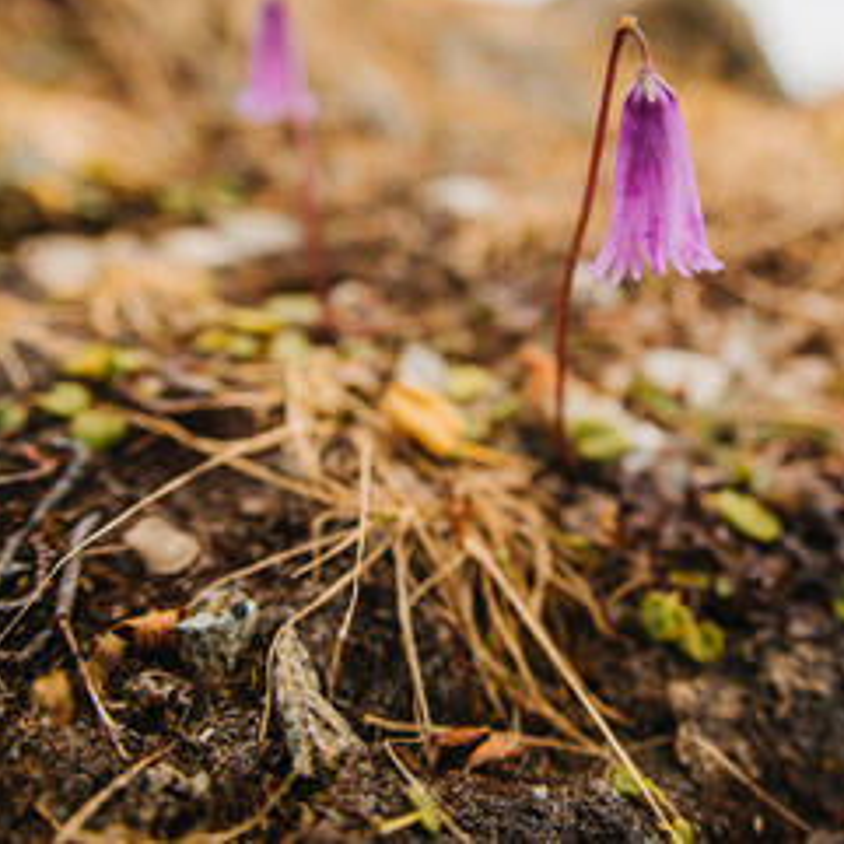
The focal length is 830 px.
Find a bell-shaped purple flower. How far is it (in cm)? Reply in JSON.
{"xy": [653, 190], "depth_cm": 6.6}
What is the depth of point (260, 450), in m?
0.08
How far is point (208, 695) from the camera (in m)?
0.06
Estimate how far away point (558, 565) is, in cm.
7.7
